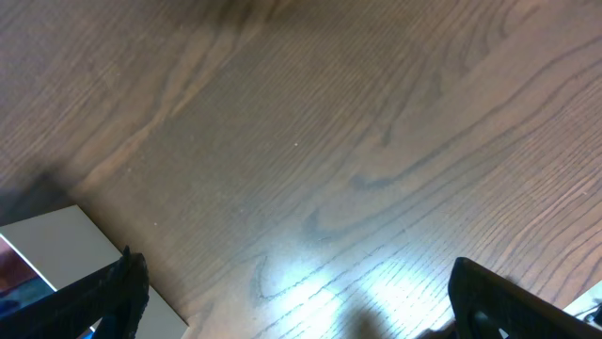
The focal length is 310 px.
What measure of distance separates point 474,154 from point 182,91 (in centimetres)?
32.1

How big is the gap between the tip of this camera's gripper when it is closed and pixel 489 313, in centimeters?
5.2

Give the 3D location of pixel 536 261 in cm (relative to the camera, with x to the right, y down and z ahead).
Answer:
(26.4, 10.3, 33.5)

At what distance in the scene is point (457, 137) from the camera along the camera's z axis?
32.5cm

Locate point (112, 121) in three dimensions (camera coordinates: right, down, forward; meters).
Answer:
(-0.204, -0.052, 0.333)

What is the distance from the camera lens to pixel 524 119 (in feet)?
1.052

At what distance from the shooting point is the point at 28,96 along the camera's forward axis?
33.3 cm

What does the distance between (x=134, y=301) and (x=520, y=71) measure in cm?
38.8

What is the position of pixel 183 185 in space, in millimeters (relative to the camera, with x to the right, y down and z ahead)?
(-126, 19, 338)

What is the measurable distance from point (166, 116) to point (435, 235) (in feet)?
1.058

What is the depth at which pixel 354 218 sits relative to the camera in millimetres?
336

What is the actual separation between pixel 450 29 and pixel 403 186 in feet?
0.560

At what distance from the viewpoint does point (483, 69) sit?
317 millimetres

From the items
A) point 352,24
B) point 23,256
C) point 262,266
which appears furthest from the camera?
point 262,266

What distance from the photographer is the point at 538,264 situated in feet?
1.098

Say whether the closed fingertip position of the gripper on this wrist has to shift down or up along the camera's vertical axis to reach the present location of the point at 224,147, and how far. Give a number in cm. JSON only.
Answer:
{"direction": "up", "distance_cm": 5.7}

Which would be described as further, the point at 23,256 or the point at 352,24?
the point at 352,24

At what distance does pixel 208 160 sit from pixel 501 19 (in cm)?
34.2

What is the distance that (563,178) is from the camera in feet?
1.067

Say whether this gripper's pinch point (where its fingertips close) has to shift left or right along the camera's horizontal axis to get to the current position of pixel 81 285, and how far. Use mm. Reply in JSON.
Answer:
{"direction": "left", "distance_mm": 51}

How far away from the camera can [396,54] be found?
318mm

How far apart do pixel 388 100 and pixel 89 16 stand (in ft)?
1.086

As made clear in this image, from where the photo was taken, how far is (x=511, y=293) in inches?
2.77

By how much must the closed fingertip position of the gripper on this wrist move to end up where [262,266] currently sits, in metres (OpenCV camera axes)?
(-0.040, 0.077, 0.249)

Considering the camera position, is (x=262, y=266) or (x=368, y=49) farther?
(x=262, y=266)

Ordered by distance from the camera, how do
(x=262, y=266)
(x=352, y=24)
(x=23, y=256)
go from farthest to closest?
1. (x=262, y=266)
2. (x=352, y=24)
3. (x=23, y=256)

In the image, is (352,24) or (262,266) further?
(262,266)
